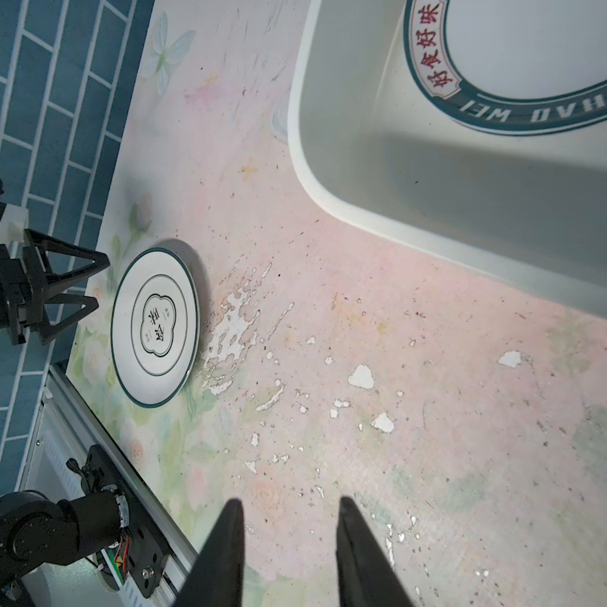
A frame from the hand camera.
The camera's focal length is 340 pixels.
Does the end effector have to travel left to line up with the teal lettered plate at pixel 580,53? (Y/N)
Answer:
N.
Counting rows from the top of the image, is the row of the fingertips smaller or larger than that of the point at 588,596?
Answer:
Smaller.
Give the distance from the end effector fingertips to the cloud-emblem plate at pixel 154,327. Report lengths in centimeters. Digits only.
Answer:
36.7
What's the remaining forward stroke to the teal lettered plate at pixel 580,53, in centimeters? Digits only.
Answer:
16.3
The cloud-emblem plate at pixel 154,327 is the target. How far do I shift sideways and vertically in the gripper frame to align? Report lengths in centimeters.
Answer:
left: 15.7; down: 11.7
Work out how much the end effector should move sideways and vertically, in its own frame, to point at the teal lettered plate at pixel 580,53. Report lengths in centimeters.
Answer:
right: 16.2; up: 12.3
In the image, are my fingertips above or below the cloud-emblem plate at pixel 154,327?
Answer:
Below.
